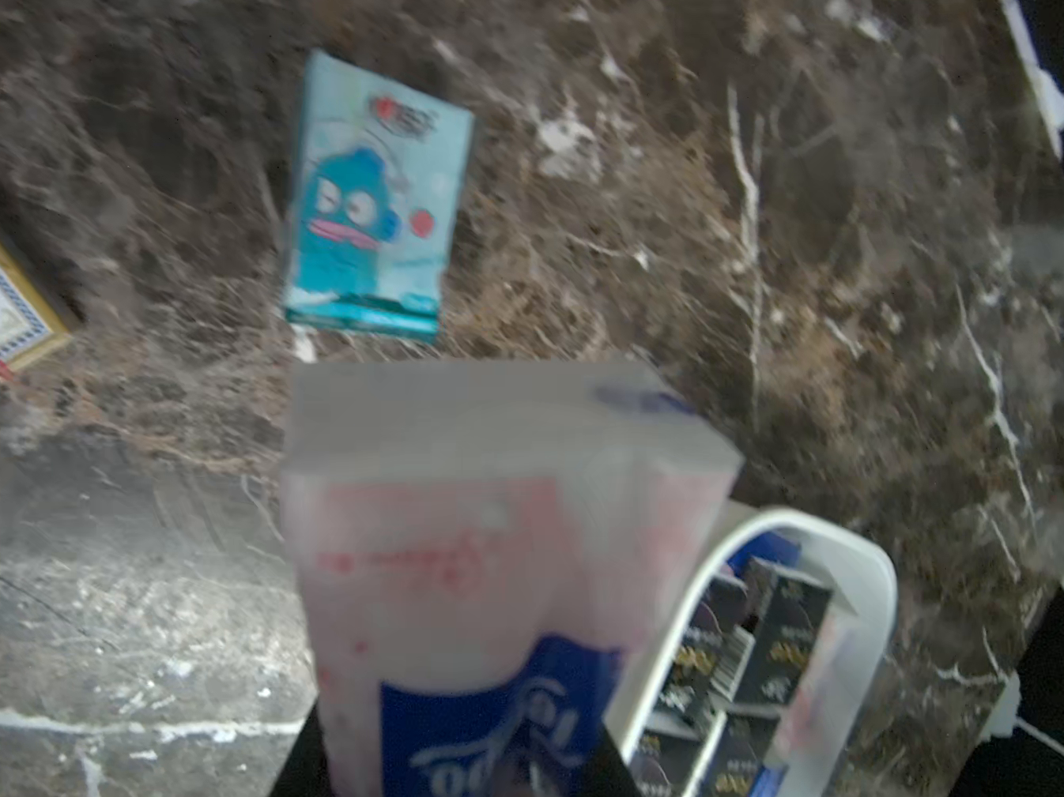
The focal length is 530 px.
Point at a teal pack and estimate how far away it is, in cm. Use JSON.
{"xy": [376, 199], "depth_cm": 16.5}
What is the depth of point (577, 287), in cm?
23.5
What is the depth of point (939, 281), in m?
0.345
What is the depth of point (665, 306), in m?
0.257
